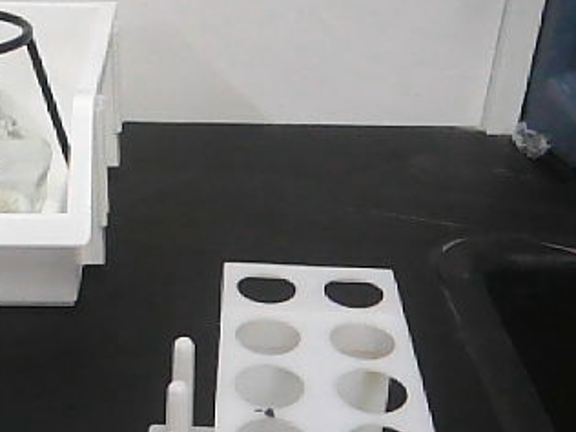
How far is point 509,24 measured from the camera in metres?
0.718

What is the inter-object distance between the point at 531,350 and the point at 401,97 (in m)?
0.242

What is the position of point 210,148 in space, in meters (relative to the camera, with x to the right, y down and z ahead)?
(-0.059, -0.052, 0.698)

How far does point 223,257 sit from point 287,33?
232 millimetres

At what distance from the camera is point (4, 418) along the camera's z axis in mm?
416

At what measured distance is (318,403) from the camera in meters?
0.297

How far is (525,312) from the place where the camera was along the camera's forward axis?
0.583m

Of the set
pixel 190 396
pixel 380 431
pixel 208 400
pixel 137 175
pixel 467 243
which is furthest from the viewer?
pixel 137 175

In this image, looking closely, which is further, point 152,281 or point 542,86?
point 542,86

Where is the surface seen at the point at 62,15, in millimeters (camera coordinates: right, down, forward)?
(-154, -137, 623)

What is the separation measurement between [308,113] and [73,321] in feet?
1.065

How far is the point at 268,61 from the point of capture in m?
0.723

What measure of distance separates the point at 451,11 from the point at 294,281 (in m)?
0.418

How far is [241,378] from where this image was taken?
1.006 ft

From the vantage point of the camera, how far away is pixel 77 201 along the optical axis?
45.5 cm

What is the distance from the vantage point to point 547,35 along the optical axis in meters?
0.708

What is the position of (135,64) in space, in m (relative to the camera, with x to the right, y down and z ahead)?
(-0.120, -0.119, 0.716)

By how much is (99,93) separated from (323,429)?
275 millimetres

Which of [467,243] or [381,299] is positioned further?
[467,243]

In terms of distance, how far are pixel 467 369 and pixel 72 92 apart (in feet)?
1.093

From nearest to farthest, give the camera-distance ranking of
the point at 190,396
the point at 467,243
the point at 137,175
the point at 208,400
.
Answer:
1. the point at 190,396
2. the point at 208,400
3. the point at 467,243
4. the point at 137,175

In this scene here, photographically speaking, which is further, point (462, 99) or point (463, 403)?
point (462, 99)

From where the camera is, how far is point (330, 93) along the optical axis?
740 millimetres
